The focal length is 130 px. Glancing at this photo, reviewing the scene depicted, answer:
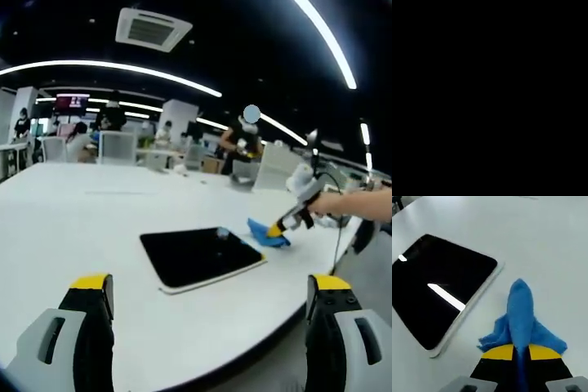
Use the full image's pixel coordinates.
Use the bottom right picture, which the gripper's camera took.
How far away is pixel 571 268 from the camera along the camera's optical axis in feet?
0.56

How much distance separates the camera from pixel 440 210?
0.37 metres

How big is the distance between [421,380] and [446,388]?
0.366 ft

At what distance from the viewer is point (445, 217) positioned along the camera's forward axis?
32.3 centimetres

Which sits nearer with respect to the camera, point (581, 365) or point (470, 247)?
point (581, 365)

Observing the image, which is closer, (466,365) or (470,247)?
(466,365)

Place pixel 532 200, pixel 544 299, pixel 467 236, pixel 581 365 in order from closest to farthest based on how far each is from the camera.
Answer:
1. pixel 581 365
2. pixel 544 299
3. pixel 467 236
4. pixel 532 200

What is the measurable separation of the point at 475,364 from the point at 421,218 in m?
0.47

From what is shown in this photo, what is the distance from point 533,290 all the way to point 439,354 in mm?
142

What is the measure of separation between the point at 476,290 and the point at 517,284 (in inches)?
2.44

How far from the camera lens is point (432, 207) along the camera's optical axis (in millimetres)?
413

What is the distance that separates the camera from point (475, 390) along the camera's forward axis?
60mm

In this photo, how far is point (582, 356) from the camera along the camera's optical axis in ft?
0.37

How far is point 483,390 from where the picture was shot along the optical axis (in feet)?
0.18

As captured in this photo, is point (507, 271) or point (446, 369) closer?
point (446, 369)

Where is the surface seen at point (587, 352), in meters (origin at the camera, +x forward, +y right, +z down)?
(0.111, 0.104, 0.069)

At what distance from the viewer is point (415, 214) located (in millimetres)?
421

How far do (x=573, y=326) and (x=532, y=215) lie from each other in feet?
0.84

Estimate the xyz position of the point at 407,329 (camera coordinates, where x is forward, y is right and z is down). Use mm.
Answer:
(159, -116, 49)

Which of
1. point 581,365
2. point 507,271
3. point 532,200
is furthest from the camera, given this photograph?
point 532,200

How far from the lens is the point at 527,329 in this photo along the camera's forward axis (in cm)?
10.7

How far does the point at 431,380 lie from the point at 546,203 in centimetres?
46.2

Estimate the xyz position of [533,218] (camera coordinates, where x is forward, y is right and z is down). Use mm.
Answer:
(254, 92, -167)
